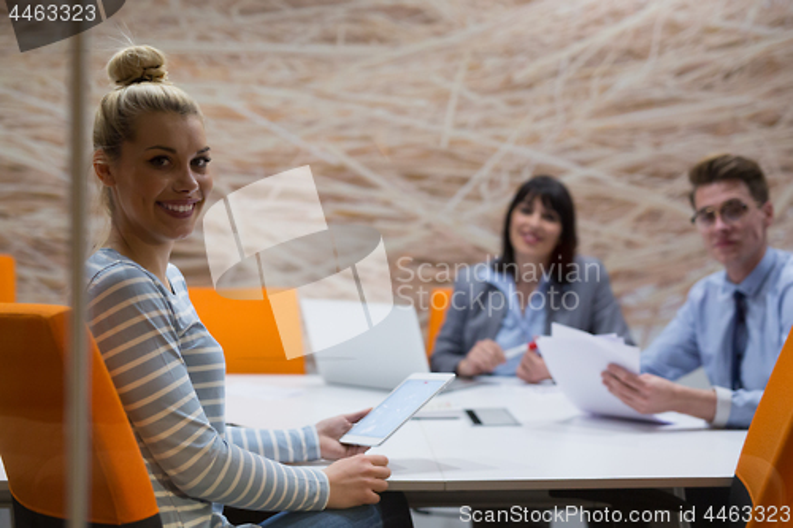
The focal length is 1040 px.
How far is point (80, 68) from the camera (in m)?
1.404
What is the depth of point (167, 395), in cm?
146.0
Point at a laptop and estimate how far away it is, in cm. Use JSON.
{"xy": [363, 343], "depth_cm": 217.9}
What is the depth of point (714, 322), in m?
2.215
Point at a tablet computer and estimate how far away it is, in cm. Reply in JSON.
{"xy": [395, 409], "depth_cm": 172.6}
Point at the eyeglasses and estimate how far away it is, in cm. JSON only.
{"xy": [724, 213], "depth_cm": 215.8}
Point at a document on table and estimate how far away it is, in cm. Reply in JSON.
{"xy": [589, 367], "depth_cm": 195.3}
